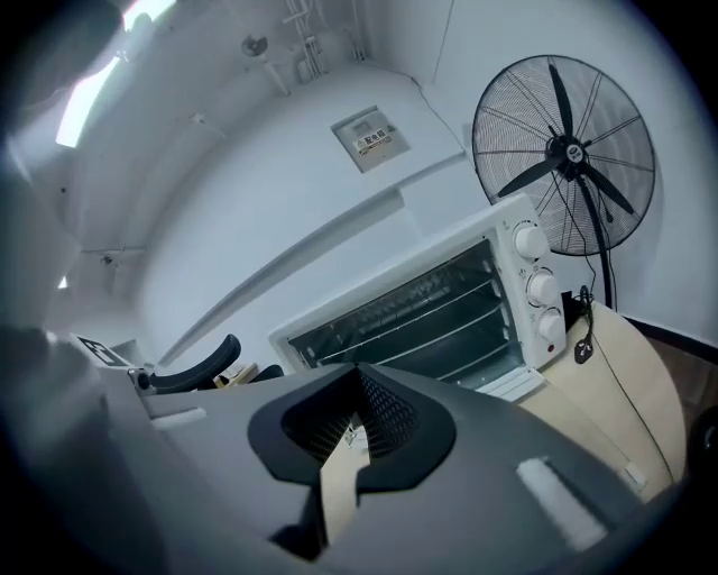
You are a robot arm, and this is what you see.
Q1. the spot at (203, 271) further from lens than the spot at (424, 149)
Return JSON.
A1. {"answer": true}

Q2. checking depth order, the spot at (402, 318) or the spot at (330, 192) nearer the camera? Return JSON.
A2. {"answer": "spot at (402, 318)"}

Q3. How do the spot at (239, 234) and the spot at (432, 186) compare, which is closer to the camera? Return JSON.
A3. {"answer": "spot at (432, 186)"}

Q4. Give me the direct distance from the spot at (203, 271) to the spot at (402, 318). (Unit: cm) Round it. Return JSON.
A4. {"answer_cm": 207}

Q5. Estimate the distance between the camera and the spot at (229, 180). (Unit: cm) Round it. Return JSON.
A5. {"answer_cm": 127}

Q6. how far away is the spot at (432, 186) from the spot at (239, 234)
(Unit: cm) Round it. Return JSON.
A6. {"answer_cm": 166}

